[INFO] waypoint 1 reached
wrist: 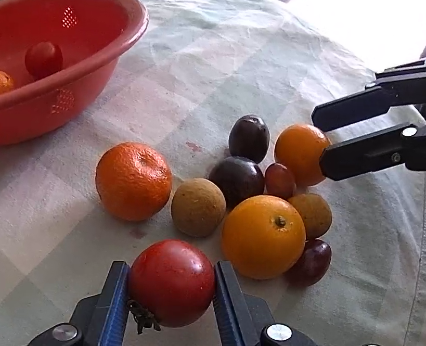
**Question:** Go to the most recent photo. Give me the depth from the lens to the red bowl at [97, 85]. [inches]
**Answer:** 7.4 inches, roughly.

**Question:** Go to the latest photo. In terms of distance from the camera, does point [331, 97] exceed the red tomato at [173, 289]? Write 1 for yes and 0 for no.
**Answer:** 1

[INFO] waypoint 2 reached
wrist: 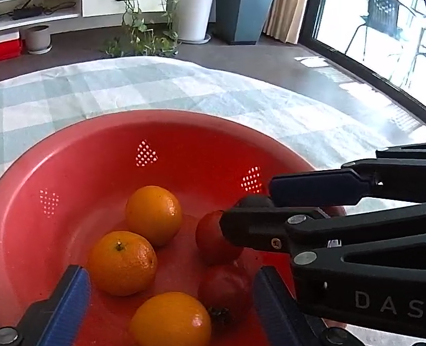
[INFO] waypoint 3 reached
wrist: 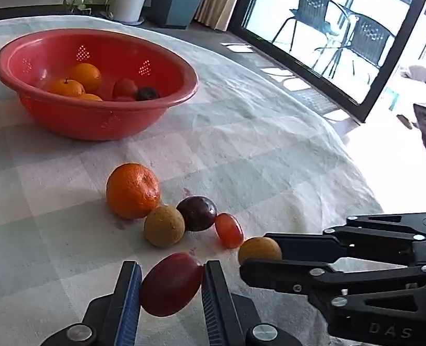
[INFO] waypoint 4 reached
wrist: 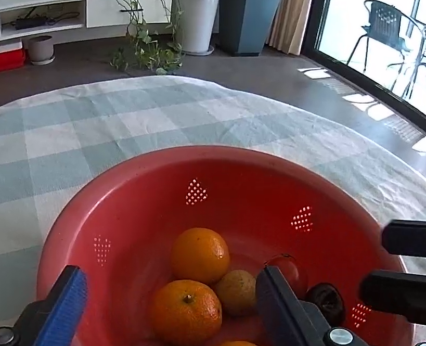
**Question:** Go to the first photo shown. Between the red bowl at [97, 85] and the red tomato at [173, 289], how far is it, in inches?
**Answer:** Looks like 5.6 inches.

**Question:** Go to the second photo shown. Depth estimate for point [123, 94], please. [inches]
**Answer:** Point [123, 94] sits about 14.5 inches away.

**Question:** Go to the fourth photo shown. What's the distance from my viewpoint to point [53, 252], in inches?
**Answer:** It's about 5.3 inches away.

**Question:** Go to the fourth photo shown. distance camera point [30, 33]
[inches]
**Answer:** That's 64.4 inches.

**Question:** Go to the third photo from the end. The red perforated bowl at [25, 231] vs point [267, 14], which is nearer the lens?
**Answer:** The red perforated bowl at [25, 231] is closest.

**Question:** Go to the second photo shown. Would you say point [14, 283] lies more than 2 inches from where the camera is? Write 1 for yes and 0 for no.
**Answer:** 1

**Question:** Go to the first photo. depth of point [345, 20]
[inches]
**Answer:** Somewhere near 76.6 inches.

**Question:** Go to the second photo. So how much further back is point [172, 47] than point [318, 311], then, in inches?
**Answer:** 78.2 inches.

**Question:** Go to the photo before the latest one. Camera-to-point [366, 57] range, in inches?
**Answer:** It's roughly 91.1 inches from the lens.

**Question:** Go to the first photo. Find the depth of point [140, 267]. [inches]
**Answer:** The depth is 4.1 inches.

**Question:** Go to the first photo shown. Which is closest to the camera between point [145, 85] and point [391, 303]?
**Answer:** Point [391, 303] is nearer the lens.

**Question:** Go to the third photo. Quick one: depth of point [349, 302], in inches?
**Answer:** 4.9 inches, roughly.

